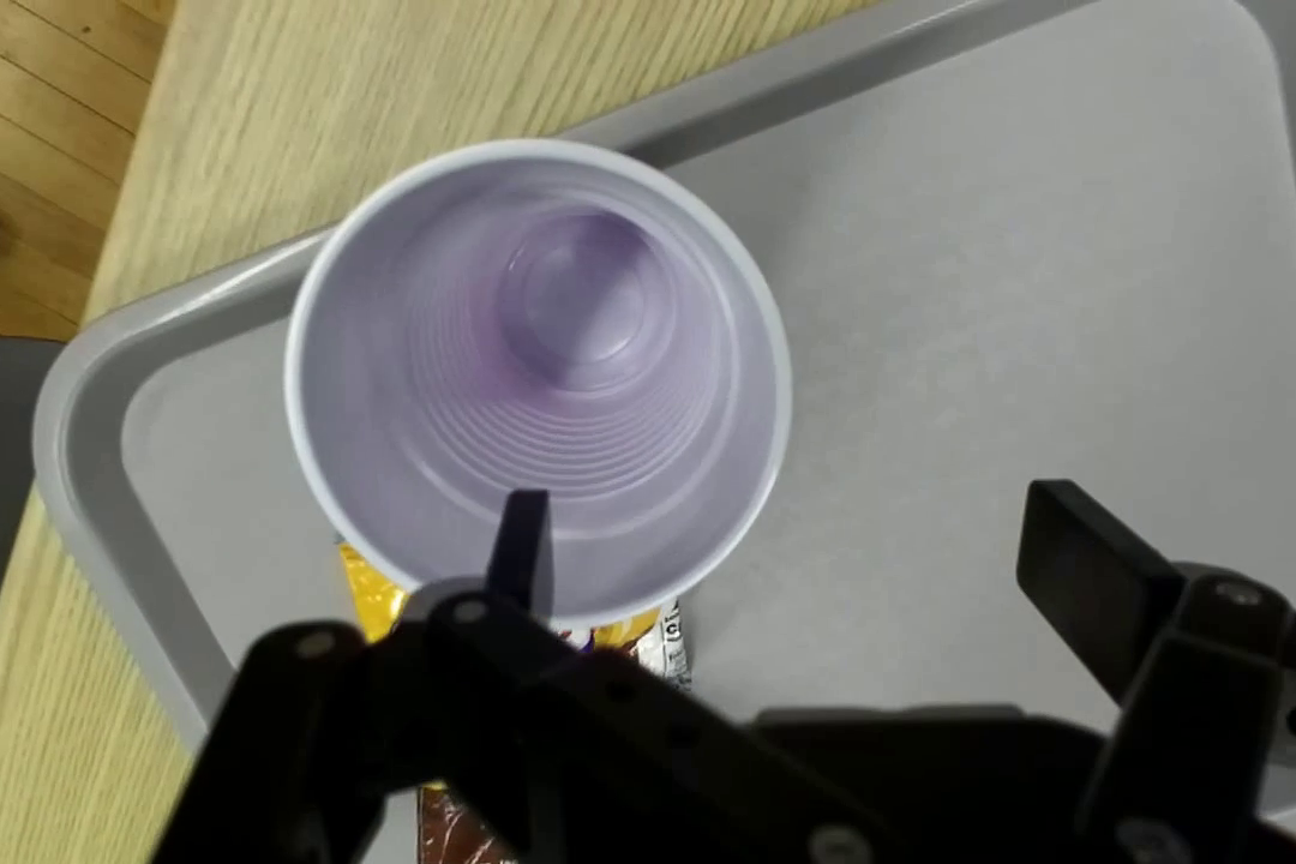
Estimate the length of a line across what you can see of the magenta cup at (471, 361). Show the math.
Actual size ≈ 9.2 cm
Edge pixels: (291, 319), (787, 435)
Apparent size = sqrt((787 - 291)^2 + (435 - 319)^2) = 509 px
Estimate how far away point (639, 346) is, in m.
0.28
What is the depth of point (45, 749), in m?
0.33
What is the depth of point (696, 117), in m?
0.24
